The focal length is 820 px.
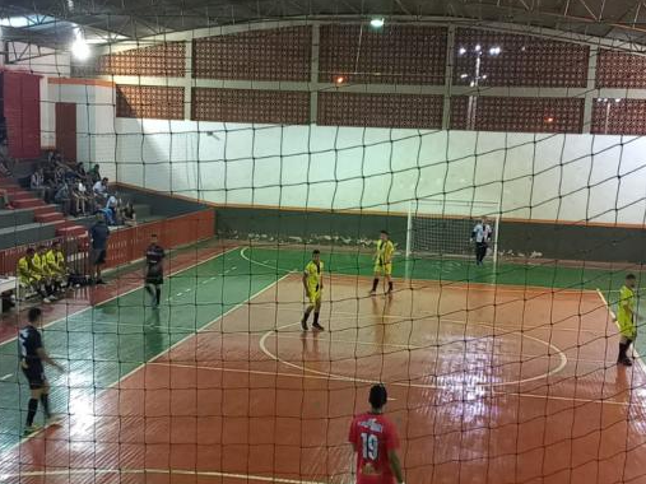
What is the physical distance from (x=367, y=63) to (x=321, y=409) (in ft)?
56.1

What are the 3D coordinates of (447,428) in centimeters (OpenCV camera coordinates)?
(155, 232, 1021)

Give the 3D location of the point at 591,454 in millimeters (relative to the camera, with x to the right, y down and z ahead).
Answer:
(3111, 2459, 9535)

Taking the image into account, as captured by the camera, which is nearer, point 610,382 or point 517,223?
point 610,382

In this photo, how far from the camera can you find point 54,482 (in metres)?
8.24

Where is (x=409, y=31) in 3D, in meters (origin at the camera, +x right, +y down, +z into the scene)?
(2.62, -6.39, 25.42)

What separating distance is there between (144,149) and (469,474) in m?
21.2

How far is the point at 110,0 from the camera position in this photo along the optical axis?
2084cm

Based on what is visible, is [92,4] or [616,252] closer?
[92,4]

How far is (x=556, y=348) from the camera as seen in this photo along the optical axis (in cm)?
1473

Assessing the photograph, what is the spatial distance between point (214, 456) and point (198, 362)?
12.9 feet

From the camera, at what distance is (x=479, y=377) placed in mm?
12543

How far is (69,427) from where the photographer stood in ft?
32.2

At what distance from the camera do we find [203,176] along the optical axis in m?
27.6

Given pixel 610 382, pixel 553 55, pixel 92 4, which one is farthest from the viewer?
pixel 553 55

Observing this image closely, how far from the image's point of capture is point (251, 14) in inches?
1001

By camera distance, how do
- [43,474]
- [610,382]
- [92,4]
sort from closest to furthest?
[43,474]
[610,382]
[92,4]

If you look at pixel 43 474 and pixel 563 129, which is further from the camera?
pixel 563 129

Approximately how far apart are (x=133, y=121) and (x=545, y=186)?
1357 cm

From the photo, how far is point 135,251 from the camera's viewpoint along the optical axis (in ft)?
71.3

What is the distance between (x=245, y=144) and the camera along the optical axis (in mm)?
27149

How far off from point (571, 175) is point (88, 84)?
15593 millimetres

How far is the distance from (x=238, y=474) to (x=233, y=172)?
20.1 metres
